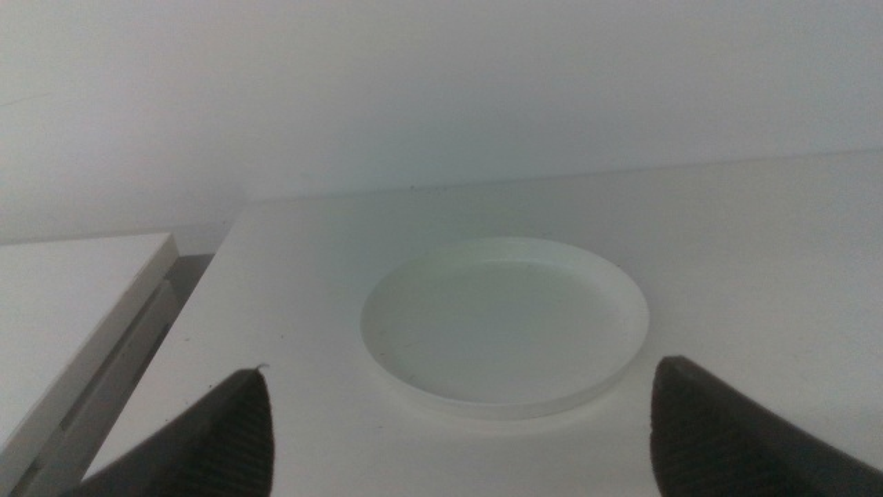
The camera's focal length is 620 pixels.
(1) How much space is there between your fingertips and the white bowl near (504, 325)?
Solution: Straight-line range from the fingertips to the white bowl near (504, 325): 29.5 centimetres.
